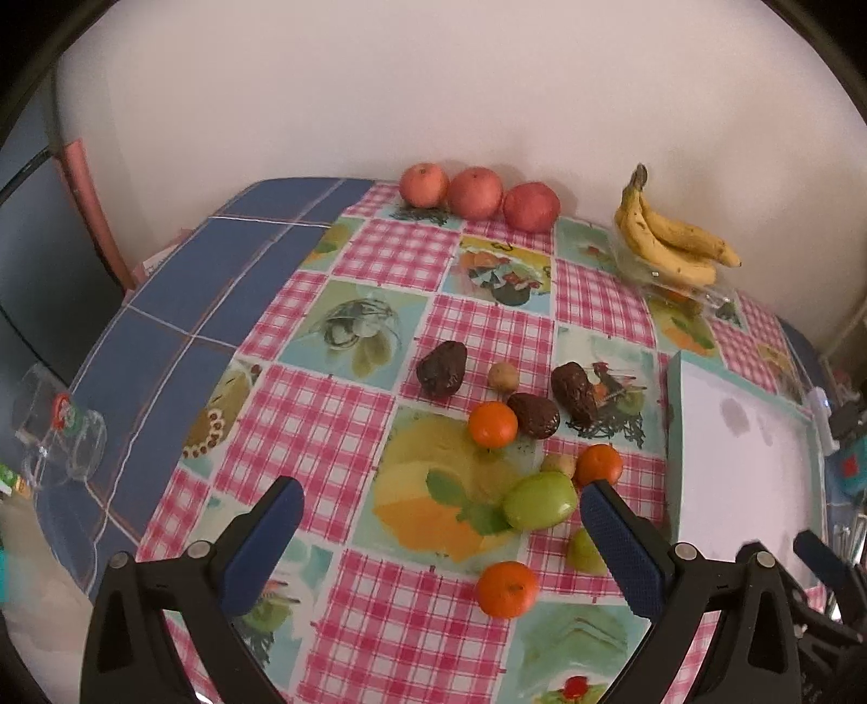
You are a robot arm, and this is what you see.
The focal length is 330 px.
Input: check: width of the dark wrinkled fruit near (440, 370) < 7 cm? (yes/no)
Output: Yes.
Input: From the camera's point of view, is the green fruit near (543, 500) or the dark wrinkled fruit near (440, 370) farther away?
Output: The dark wrinkled fruit is more distant.
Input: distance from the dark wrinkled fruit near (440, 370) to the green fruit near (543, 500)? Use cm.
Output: Best guess: 11.8 cm.
